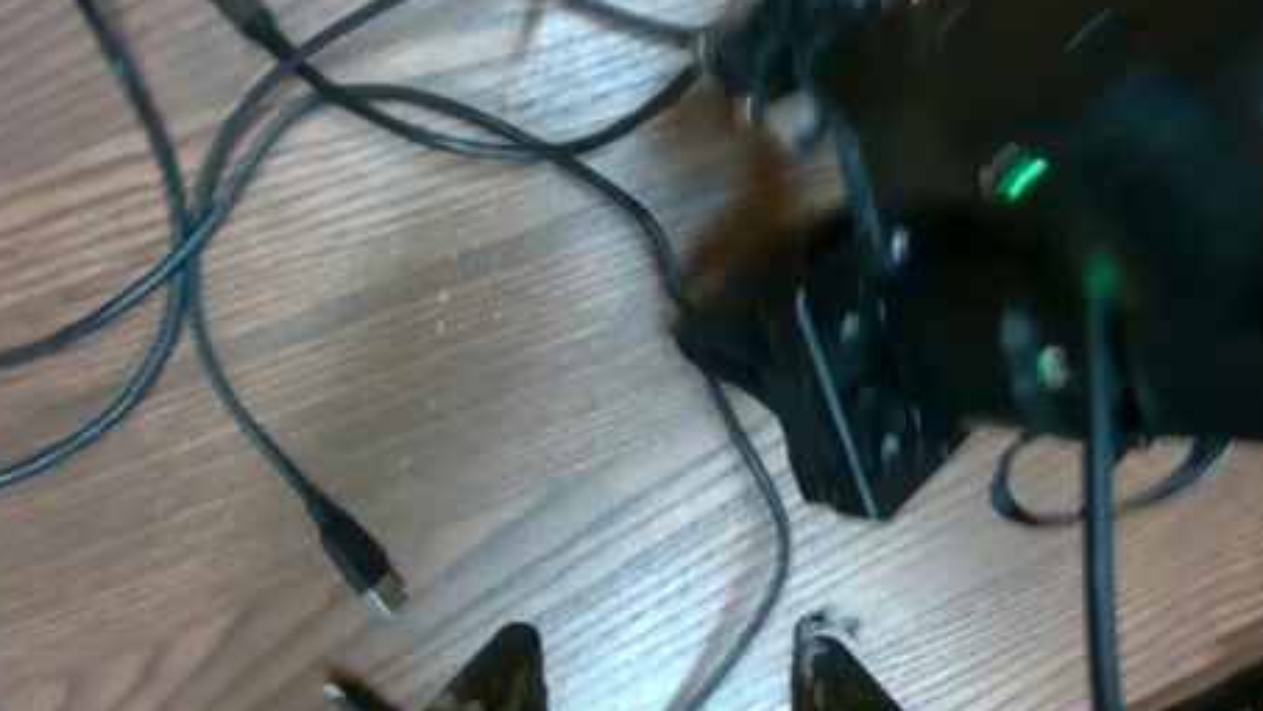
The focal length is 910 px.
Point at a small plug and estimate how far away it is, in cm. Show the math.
Location: (355, 550)
Edges: (310, 509), (405, 604)
Span in the image = sqrt((405 - 310)^2 + (604 - 509)^2) = 134 px
Actual span: about 5.0 cm
Depth = focal length * actual span / span in the image = 910 * 5.0 / 134 = 34.0 cm
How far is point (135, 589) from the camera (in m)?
0.321
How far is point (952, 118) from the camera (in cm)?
13.0
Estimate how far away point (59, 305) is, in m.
0.302
